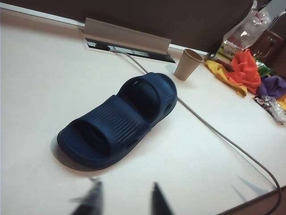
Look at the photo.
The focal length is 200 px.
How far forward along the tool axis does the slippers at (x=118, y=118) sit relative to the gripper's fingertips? 26.4 cm
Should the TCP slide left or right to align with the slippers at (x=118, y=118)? left
